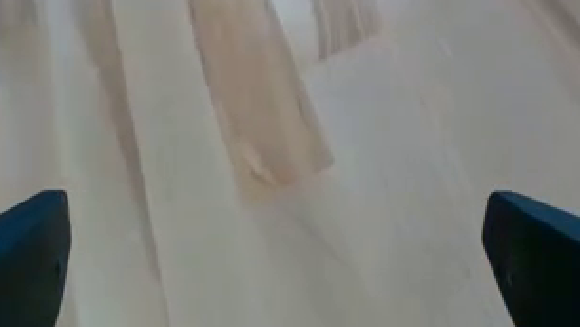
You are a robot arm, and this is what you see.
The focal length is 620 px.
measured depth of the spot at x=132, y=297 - 10.6 inches
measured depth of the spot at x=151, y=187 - 11.3 inches
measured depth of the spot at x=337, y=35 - 10.9 inches
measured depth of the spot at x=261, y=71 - 11.3 inches
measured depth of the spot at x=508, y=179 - 8.9 inches
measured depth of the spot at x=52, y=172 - 12.5 inches
